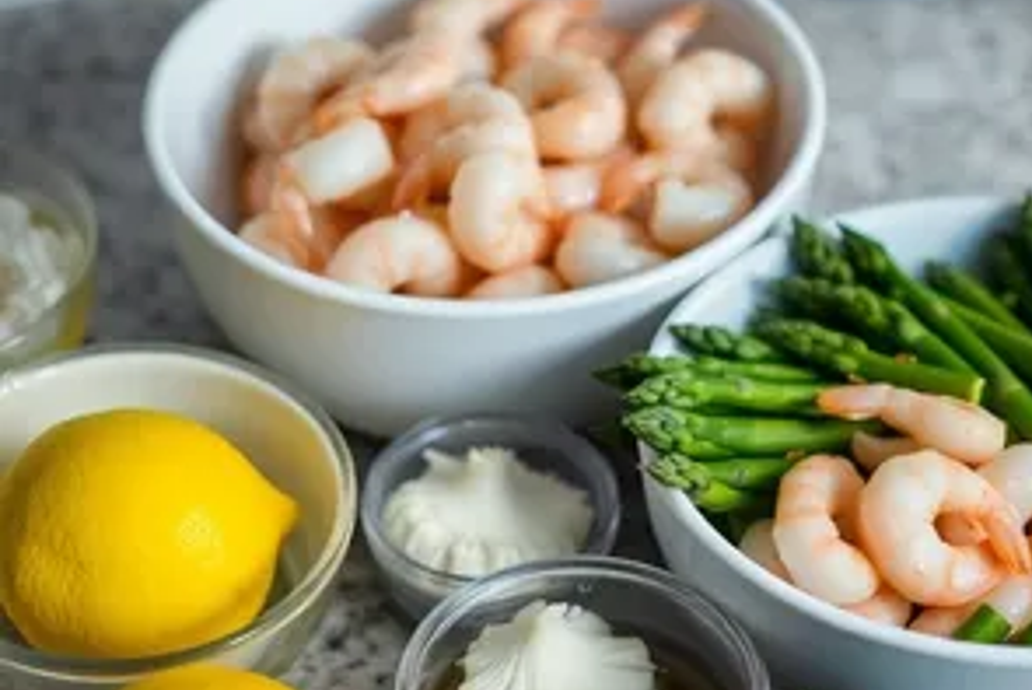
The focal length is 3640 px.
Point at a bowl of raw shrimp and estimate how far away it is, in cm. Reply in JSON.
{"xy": [474, 159], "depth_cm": 89.9}
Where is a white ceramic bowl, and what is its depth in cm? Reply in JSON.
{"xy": [446, 334], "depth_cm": 88.8}
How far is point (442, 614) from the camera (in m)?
0.864
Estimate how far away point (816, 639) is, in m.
0.831
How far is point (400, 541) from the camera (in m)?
0.897
